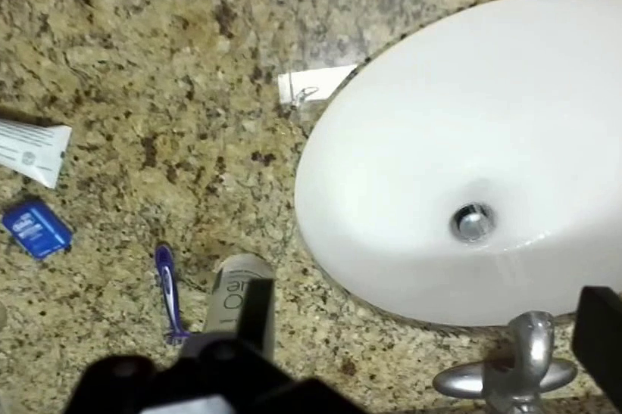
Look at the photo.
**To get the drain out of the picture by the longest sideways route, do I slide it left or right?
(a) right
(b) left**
b

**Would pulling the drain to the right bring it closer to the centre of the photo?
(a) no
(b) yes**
a

